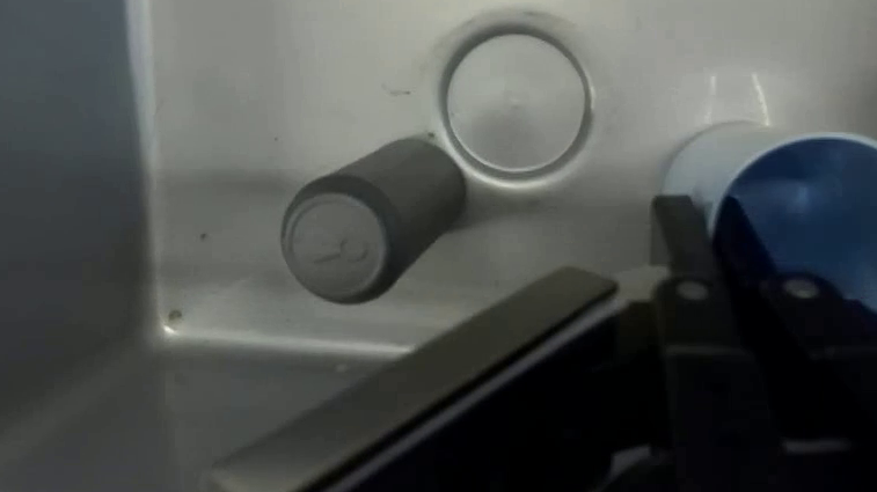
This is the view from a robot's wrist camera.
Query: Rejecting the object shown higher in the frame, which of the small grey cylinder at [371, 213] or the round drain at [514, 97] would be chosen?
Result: The small grey cylinder
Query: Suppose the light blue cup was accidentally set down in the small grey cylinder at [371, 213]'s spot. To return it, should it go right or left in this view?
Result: Right
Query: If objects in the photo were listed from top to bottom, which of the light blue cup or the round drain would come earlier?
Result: The round drain
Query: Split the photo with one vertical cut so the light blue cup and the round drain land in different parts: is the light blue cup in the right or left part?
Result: Right
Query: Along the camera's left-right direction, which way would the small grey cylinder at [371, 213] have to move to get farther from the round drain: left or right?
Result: Left
